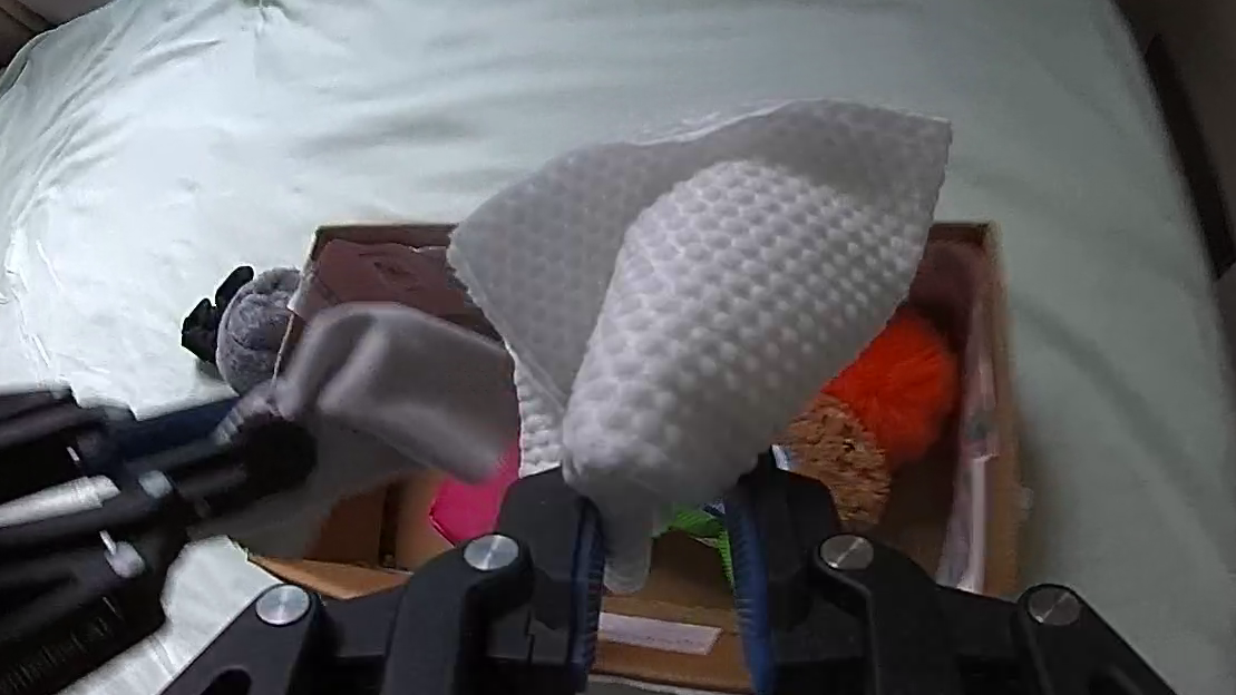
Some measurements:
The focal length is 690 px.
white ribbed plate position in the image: not visible
